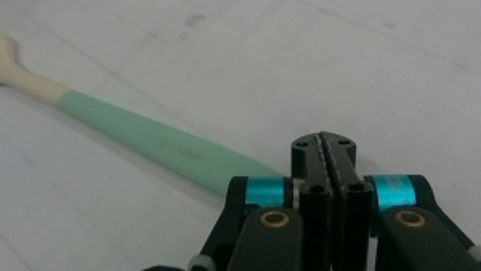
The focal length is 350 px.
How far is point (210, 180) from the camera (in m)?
0.119
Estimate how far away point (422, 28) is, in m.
0.133
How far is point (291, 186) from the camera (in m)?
0.082
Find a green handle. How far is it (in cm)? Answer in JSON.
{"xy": [193, 156], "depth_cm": 12.5}
